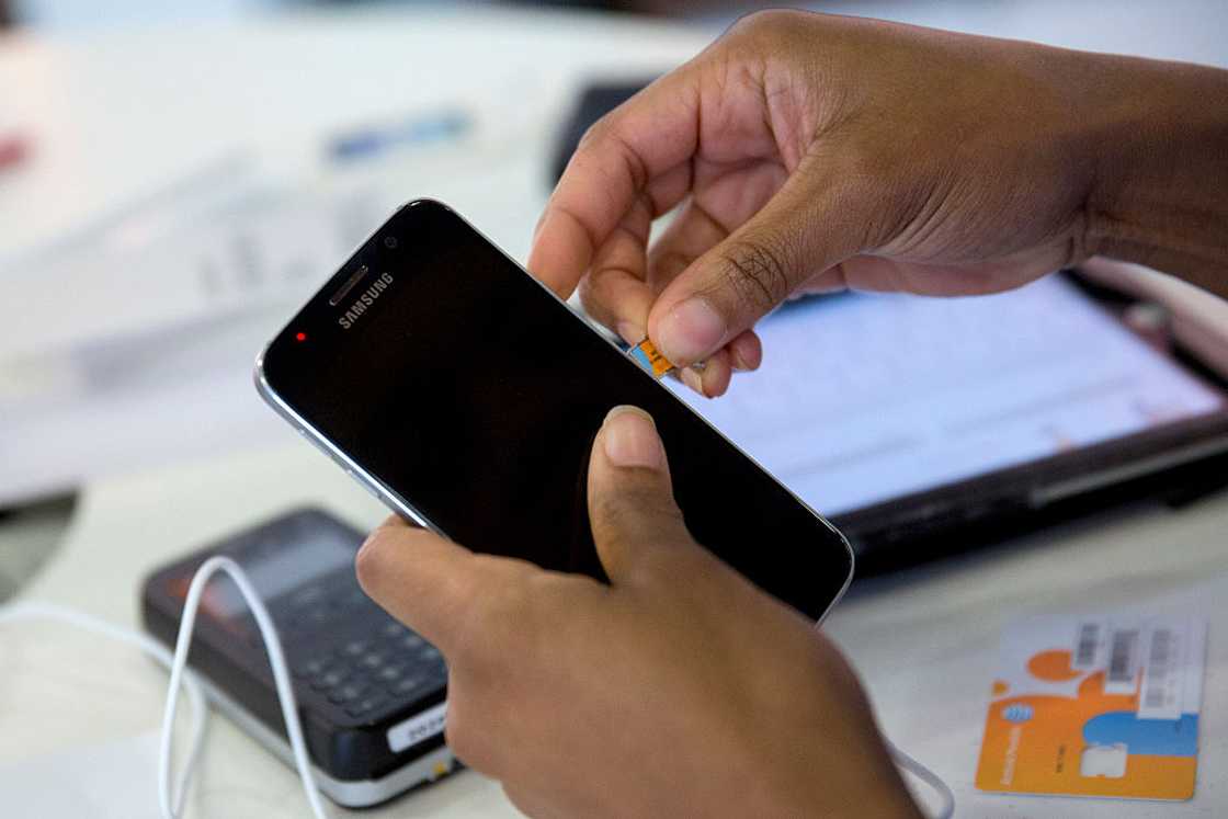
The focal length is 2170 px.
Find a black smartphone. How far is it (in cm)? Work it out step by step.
Location: (511, 411)
Edge pixels: (305, 308), (850, 579)
Span in pixels = sqrt((850 - 305)^2 + (579 - 308)^2) = 609 px
Real span: about 18.3 cm
Depth = focal length * real span / span in pixels = 2170 * 18.3 / 609 = 65.2 cm
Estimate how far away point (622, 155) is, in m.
0.74
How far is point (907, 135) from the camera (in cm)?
69.5
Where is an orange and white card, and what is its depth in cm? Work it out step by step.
Location: (1096, 708)
Edge pixels: (981, 743), (1200, 679)
Span in pixels = sqrt((1200 - 981)^2 + (743 - 679)^2) = 228 px
Real span: about 7.1 cm
Depth = focal length * real span / span in pixels = 2170 * 7.1 / 228 = 67.6 cm
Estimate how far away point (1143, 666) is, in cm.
69.2
